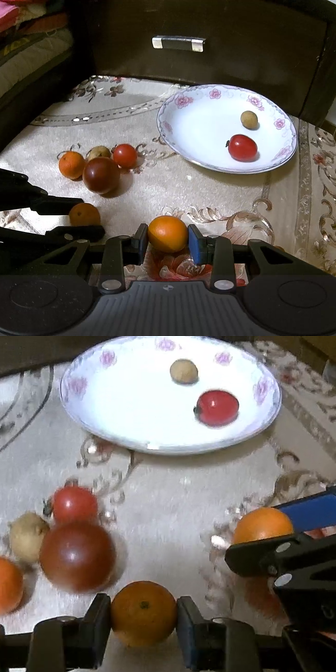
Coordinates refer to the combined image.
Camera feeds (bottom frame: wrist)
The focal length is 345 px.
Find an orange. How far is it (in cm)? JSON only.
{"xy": [143, 612], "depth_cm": 13.5}
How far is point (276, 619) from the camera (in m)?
0.178
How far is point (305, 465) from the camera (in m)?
0.247
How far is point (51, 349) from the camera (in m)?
0.313
